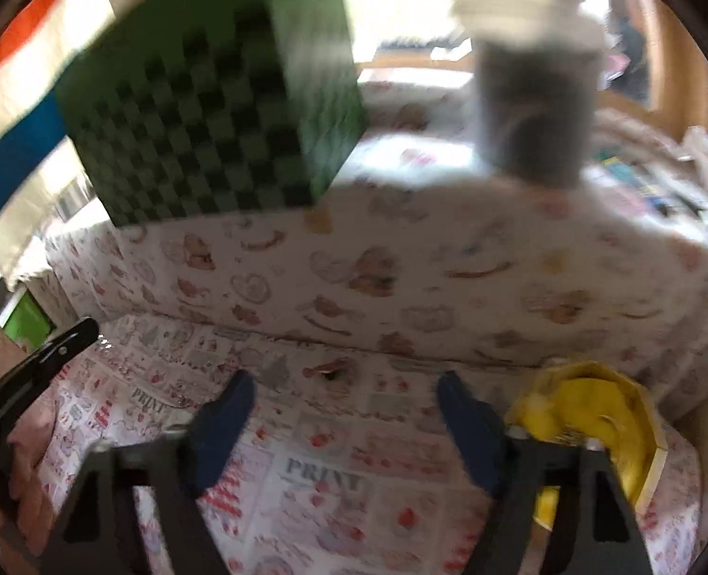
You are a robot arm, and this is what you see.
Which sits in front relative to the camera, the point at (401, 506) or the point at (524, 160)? point at (524, 160)
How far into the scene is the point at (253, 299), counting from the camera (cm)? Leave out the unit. 22.0
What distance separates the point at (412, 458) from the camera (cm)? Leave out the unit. 16.3
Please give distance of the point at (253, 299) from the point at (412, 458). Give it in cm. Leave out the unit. 16.7
